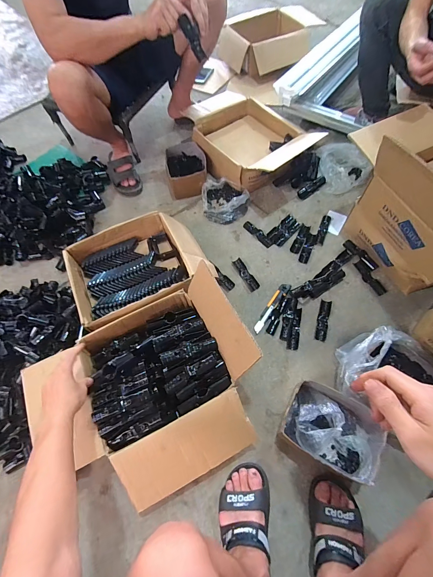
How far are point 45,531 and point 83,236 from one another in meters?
0.855

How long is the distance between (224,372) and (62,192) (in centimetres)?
88.9

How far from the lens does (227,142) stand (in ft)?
3.570

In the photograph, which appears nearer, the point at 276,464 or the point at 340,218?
the point at 276,464

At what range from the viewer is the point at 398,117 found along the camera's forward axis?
2.639 feet

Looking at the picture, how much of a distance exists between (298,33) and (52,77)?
112.1cm

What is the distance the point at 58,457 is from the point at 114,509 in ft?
1.250

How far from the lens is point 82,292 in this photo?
2.748ft

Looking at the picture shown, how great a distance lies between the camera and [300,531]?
0.622m

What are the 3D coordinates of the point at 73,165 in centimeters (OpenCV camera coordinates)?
(-59.4, -51.4, 117.4)

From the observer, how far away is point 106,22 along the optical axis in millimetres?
761

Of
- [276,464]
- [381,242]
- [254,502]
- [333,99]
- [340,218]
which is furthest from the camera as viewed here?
[333,99]

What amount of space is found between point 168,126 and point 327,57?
27.67 inches

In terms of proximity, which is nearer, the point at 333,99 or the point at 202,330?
the point at 202,330

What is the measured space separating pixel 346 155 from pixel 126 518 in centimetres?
135.2

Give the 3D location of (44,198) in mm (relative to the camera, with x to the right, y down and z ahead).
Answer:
(-608, -319, 997)

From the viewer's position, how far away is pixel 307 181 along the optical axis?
108.0 cm

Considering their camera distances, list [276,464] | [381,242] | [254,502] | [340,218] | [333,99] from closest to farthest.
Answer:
1. [254,502]
2. [276,464]
3. [381,242]
4. [340,218]
5. [333,99]

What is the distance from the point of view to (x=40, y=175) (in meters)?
1.096

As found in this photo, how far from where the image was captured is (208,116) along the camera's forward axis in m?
1.125

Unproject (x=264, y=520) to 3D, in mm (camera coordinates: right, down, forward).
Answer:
(102, 492, 599)

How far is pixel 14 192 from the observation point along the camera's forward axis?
1.014 meters

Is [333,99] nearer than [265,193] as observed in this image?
No
